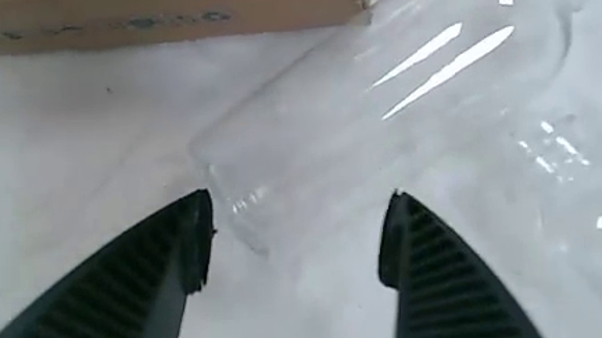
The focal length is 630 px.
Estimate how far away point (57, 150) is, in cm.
22.0
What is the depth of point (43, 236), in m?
0.217
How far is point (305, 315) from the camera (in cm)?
18.5
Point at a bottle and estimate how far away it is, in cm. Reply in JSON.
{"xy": [469, 38], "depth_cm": 18.2}
